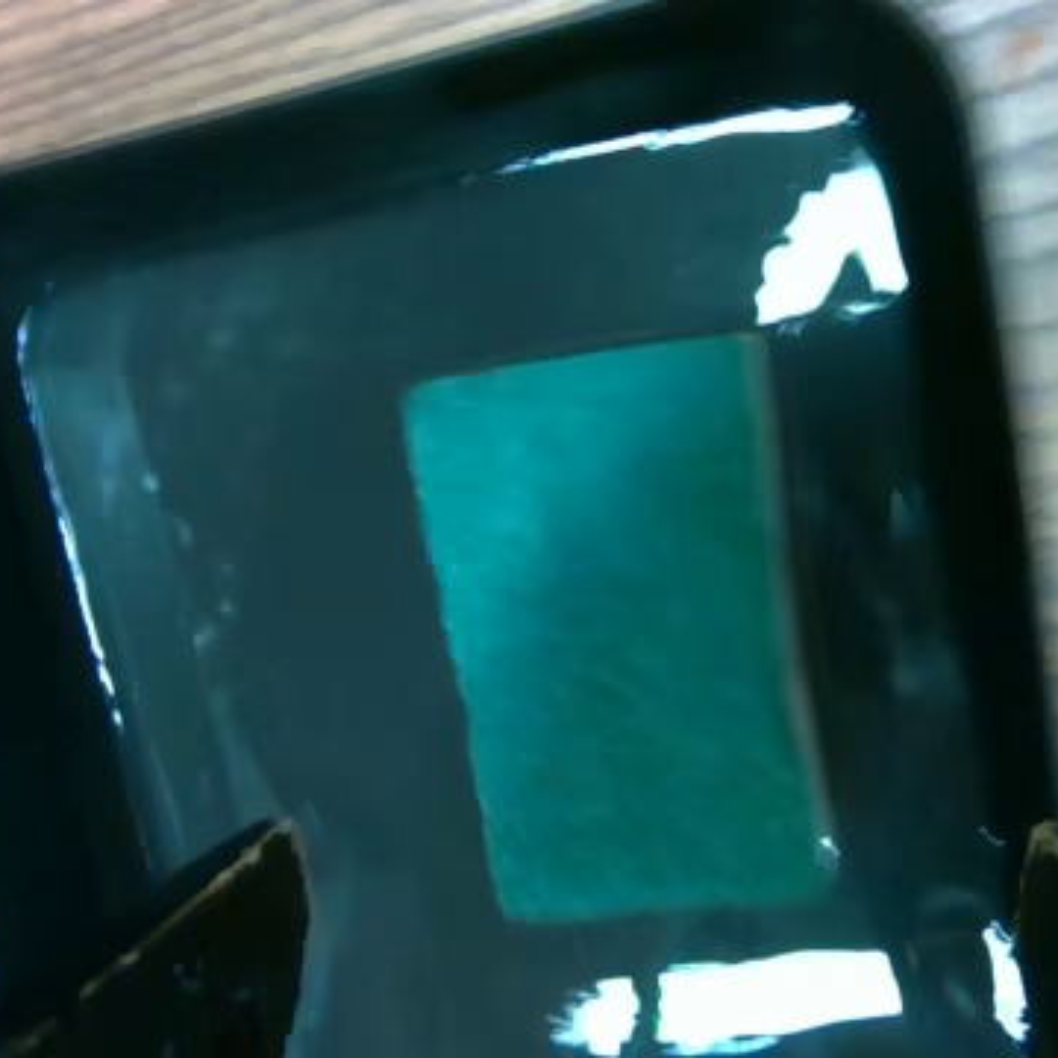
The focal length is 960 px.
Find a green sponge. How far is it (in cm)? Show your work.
Location: (592, 456)
Edges: (581, 356), (650, 910)
Apparent span = √((650 − 581)² + (910 − 356)²) = 558 px
Physical span ≈ 8.9 cm
Depth = focal length × physical span ÷ apparent span = 960 × 8.9 ÷ 558 = 15.3 cm
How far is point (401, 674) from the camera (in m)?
0.19
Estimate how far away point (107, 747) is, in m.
0.20
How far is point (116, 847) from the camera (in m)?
0.20
